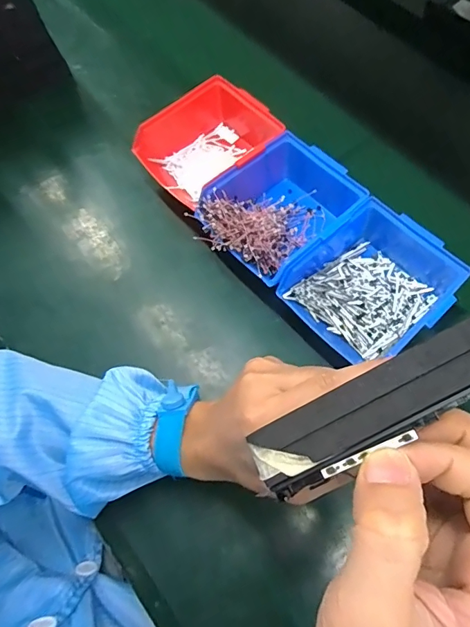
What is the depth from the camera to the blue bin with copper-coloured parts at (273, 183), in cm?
46.3
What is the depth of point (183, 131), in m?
0.470
